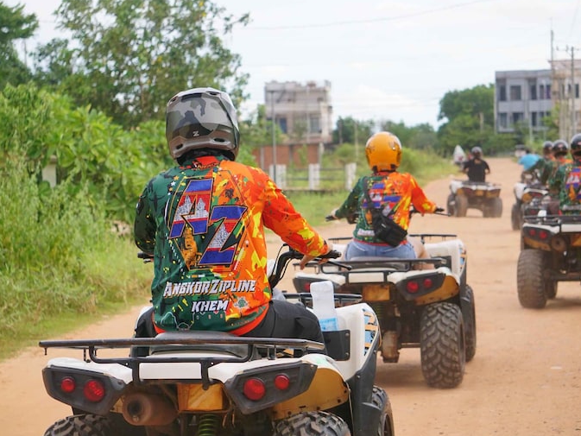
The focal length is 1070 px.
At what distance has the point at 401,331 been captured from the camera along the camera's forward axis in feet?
29.0

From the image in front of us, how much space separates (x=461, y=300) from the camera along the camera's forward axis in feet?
29.7

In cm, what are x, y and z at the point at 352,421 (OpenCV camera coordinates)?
(28, 91, 480)

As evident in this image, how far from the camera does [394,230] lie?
8980 millimetres

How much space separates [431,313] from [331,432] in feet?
14.8

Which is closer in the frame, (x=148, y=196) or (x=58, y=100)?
(x=148, y=196)

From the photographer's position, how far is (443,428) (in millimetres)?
7139

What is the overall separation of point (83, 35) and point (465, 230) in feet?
36.0

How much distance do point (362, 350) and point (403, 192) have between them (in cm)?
415

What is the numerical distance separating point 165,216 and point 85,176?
42.0ft

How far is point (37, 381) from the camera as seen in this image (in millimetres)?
9197

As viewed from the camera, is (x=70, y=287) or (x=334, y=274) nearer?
(x=334, y=274)

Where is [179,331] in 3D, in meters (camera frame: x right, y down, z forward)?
(-0.46, 0.47, 4.42)

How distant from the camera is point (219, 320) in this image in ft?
14.4

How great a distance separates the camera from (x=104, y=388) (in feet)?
13.3

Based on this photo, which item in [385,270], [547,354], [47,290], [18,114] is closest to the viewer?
[385,270]

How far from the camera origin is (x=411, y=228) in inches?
1012

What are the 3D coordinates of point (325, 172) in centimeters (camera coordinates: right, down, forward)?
(181, -240, 5615)

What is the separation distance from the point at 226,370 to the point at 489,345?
23.4ft

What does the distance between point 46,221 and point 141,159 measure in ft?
18.5

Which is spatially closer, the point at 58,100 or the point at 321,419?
the point at 321,419

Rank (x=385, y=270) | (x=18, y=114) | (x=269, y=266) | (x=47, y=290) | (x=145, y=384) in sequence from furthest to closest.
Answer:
1. (x=18, y=114)
2. (x=47, y=290)
3. (x=385, y=270)
4. (x=269, y=266)
5. (x=145, y=384)

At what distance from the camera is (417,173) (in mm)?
56127
